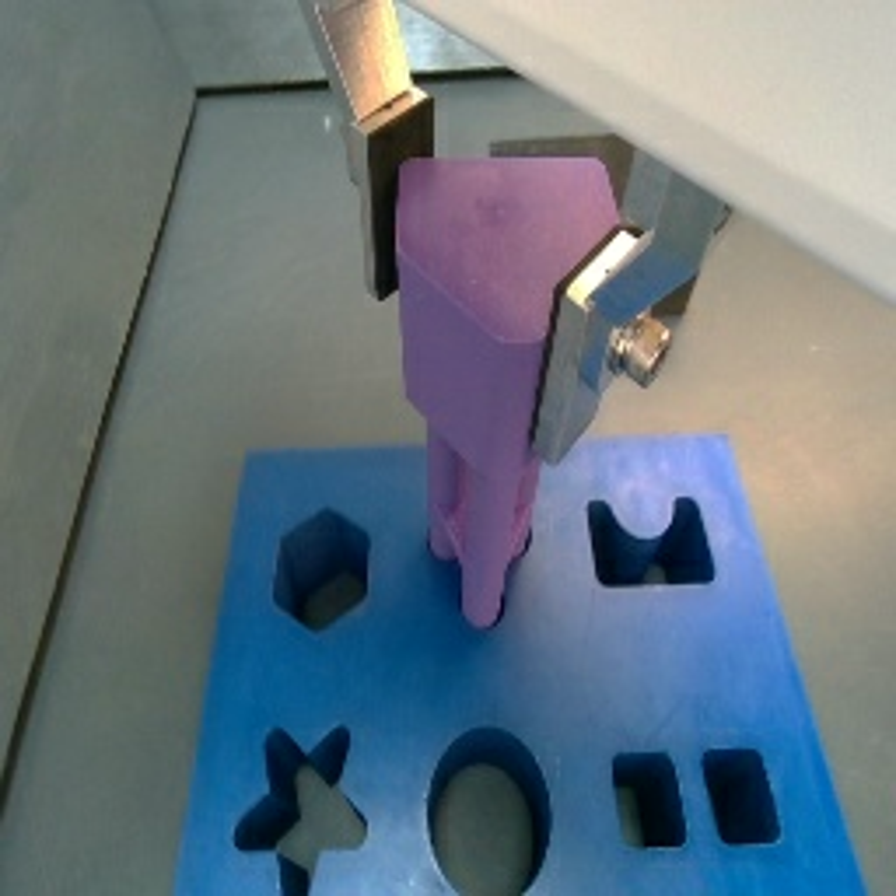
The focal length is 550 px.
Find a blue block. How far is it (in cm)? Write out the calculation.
Position in the image: (684, 694)
Edges: (215, 666), (792, 666)
Apparent size = 792 - 215 = 577 px
Physical size ≈ 22.5 cm
Depth = focal length * physical size / apparent size = 550 * 22.5 / 577 = 21.4 cm
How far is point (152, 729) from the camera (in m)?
0.25
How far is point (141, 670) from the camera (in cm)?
26.5
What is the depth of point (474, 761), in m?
0.23
